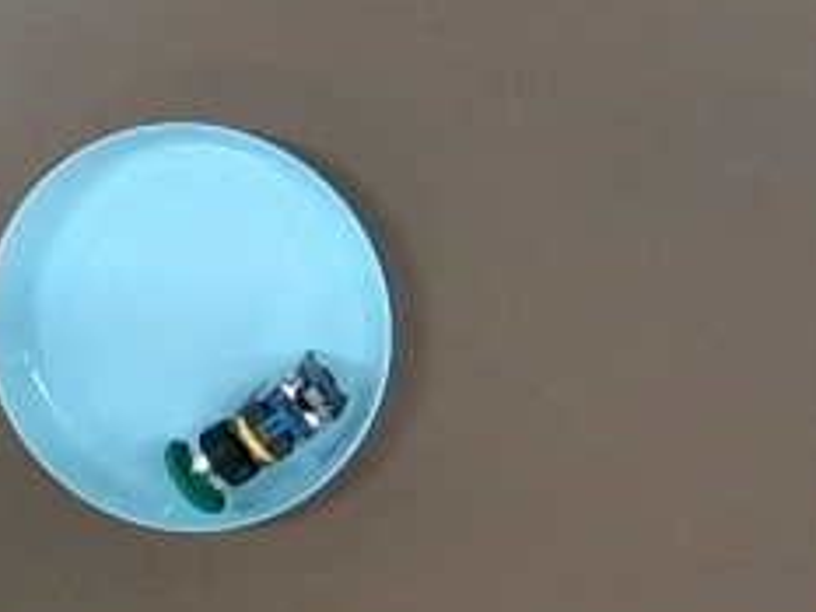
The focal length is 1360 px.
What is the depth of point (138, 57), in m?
0.61
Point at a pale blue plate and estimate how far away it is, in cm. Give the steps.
Location: (166, 278)
Edge pixels: (189, 124), (189, 529)
Apparent size = 529 - 124 = 405 px
Physical size ≈ 18.3 cm
Depth = focal length · physical size / apparent size = 1360 · 18.3 / 405 = 61.5 cm
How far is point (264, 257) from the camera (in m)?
0.62
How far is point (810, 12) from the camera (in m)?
0.59
